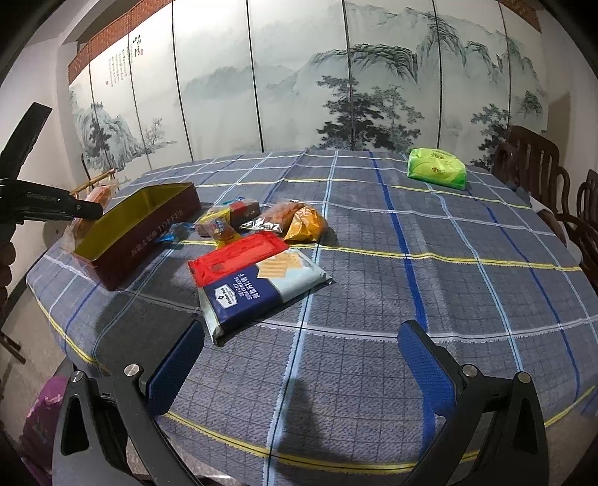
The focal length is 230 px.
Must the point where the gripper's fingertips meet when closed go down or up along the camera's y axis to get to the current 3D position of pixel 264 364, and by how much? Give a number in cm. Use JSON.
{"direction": "down", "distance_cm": 4.9}

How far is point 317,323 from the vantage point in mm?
188

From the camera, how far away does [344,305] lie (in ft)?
0.661

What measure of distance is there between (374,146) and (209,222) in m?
1.057

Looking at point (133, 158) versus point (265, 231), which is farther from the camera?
point (133, 158)

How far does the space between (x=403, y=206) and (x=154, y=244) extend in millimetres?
395

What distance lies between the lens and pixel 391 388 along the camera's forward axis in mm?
134

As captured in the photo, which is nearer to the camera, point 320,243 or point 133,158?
point 320,243

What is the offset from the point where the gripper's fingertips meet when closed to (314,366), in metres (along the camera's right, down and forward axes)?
(0.010, 0.048, 0.028)

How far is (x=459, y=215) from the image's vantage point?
313mm

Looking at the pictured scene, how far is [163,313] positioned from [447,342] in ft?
0.887

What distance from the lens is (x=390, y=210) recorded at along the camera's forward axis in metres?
0.332

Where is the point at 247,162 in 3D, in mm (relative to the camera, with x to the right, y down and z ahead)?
(-155, -267, 627)

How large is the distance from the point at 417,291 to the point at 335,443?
0.515 ft

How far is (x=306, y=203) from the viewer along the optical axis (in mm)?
357

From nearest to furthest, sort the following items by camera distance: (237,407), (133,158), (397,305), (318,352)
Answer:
(237,407)
(318,352)
(397,305)
(133,158)

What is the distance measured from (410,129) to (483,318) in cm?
114.2

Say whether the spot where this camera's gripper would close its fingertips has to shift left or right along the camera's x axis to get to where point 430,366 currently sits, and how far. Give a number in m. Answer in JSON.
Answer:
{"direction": "right", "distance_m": 0.049}

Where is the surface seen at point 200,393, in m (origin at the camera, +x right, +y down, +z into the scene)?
(-0.075, 0.106, 0.139)

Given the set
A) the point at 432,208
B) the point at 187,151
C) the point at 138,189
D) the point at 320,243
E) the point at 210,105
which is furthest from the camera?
the point at 187,151

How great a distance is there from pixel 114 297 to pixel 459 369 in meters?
0.340

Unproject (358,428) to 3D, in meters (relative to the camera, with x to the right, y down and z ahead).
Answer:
(0.038, 0.114, 0.115)

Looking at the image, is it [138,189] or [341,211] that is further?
[138,189]

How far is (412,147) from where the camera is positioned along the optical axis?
1.030 meters

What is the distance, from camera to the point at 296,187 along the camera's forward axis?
0.422 meters

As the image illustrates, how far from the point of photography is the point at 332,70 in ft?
2.758

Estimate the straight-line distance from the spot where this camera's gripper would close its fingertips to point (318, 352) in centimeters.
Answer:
5.6
